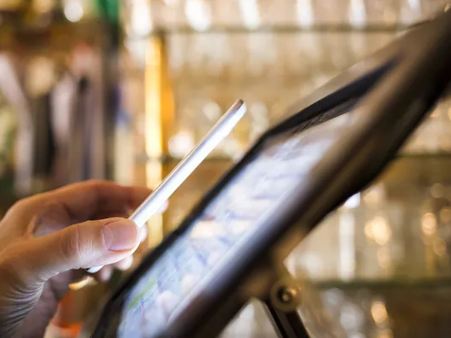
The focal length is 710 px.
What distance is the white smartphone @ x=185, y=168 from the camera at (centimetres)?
About 41.2 cm

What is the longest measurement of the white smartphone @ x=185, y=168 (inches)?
About 5.2 in

